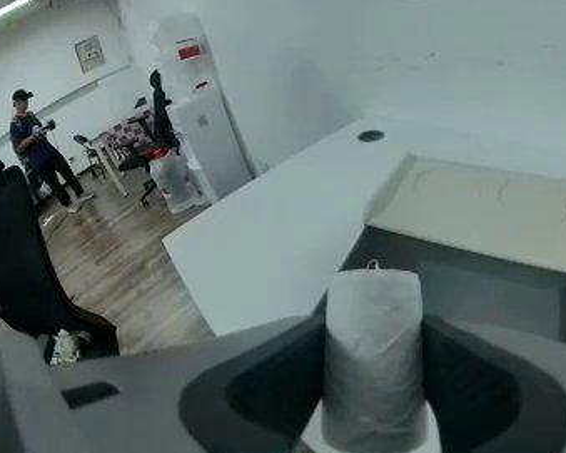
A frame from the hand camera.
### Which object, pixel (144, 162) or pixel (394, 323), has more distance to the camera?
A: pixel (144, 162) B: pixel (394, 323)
A

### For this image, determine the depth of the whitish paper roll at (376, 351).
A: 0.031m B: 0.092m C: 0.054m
B

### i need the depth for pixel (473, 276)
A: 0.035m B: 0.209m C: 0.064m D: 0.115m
B

